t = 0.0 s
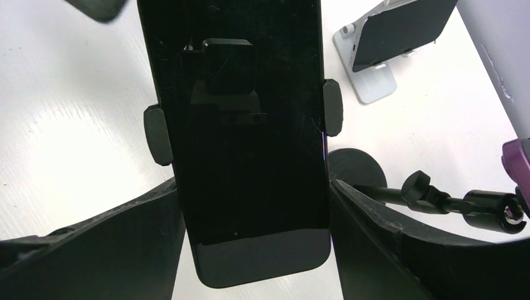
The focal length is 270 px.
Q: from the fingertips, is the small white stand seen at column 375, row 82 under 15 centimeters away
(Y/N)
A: N
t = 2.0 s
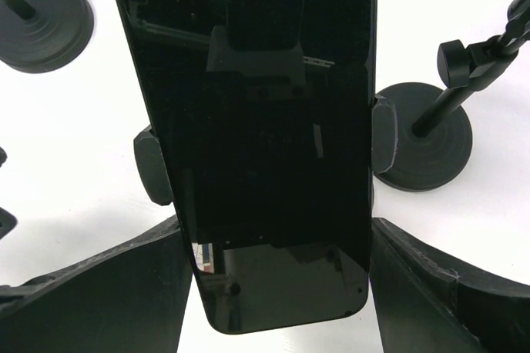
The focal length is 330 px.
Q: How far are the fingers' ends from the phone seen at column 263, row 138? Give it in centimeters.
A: From the fingertips, the distance to the phone seen at column 263, row 138 comes to 5 centimeters.
